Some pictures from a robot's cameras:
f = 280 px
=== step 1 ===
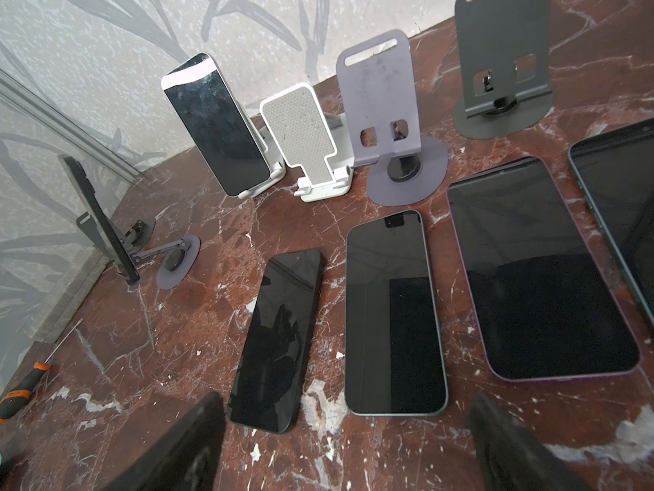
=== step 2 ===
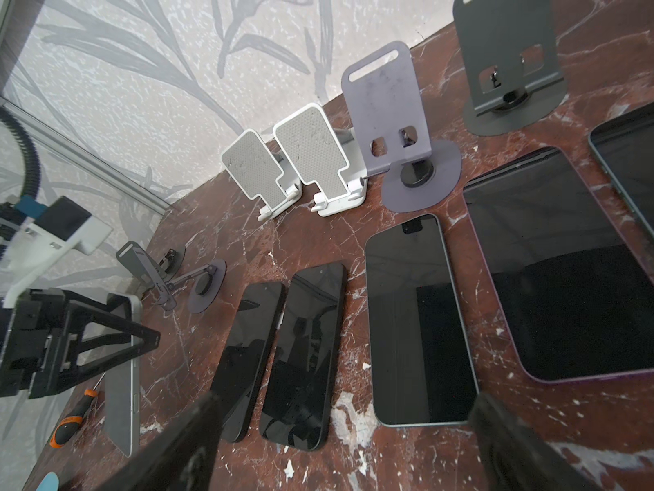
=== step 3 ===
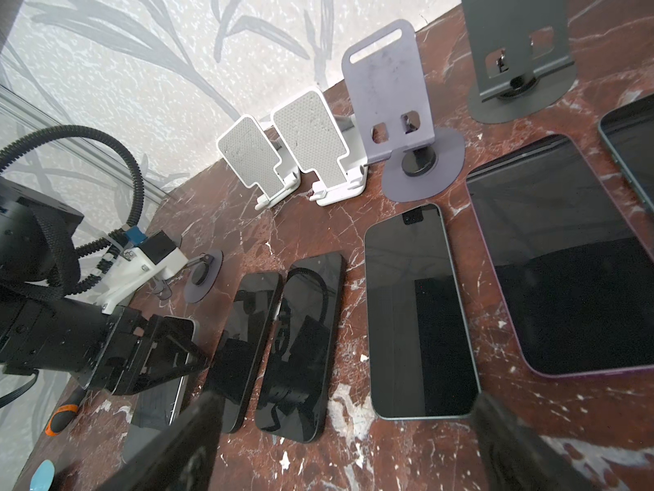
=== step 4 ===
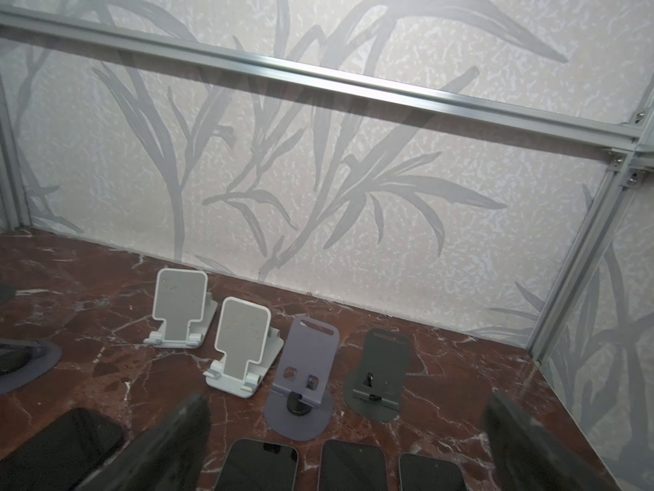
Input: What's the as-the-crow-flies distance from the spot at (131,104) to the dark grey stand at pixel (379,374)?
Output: 665 mm
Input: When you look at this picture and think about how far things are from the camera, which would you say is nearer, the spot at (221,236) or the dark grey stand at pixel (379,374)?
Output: the dark grey stand at pixel (379,374)
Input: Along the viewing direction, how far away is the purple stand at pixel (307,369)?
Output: 316 mm
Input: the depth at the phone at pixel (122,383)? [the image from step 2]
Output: 296 mm
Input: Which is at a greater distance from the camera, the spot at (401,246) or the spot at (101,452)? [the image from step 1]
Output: the spot at (101,452)
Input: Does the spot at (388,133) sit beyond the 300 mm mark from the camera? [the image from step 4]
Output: yes
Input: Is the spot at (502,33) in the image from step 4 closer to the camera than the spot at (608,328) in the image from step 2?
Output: no
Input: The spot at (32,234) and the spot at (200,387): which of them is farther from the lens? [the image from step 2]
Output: the spot at (200,387)
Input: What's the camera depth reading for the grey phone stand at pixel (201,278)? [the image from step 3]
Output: 419 mm
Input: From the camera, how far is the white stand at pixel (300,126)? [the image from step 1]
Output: 281 mm
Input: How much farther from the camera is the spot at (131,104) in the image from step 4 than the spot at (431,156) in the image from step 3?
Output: 329 mm
